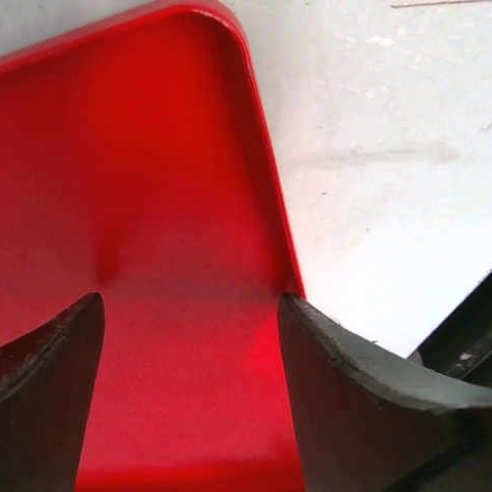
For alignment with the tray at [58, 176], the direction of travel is left.
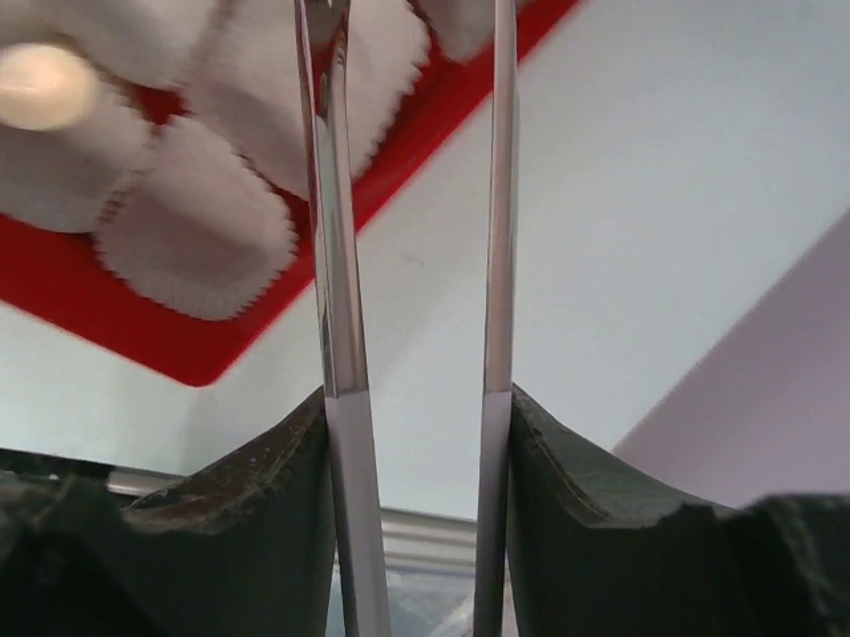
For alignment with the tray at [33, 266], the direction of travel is left.
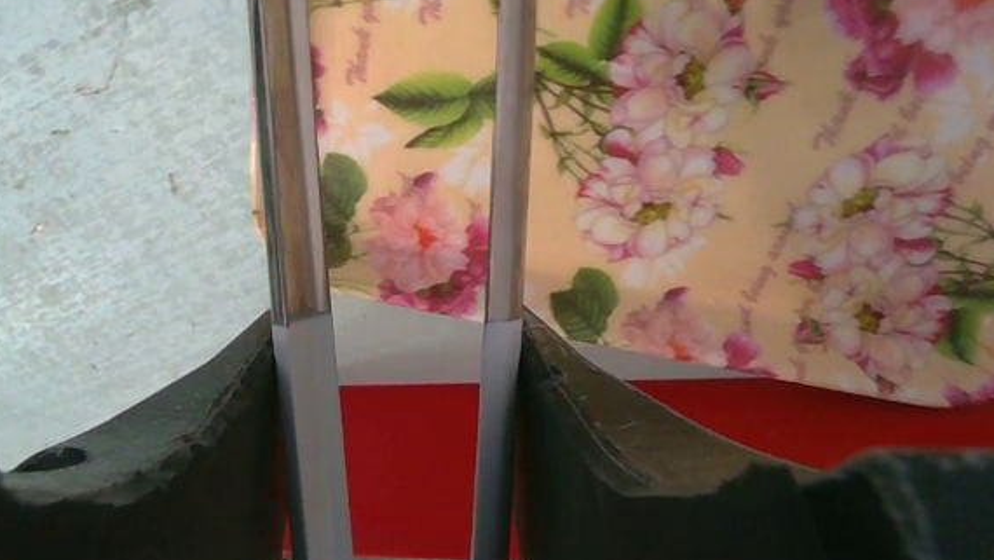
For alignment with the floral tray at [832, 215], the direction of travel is right.
